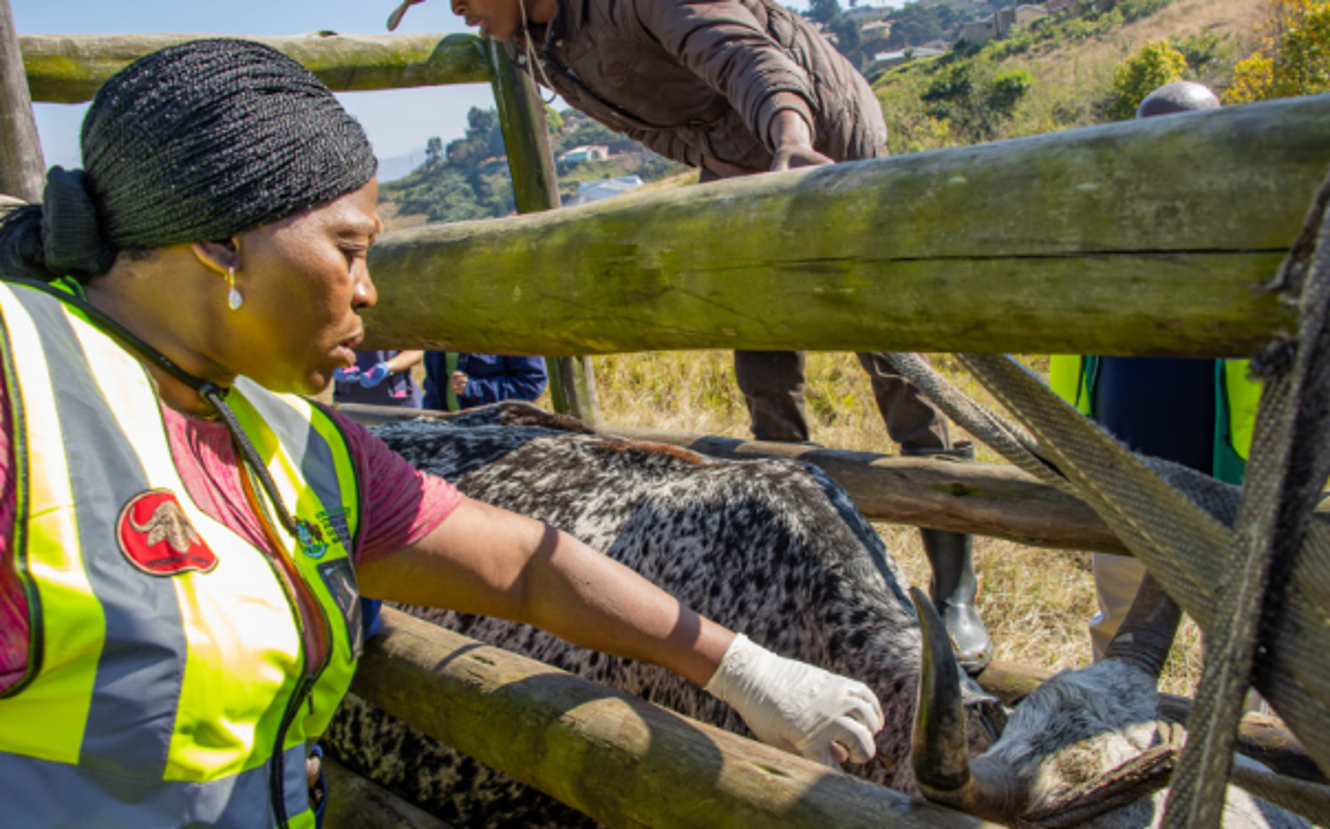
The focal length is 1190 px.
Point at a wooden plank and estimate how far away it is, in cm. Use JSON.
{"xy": [901, 490], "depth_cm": 222.7}
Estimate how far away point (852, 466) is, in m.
2.286
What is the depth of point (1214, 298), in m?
1.007
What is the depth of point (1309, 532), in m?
0.965
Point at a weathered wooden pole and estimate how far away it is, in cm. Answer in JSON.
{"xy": [316, 51], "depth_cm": 276.3}
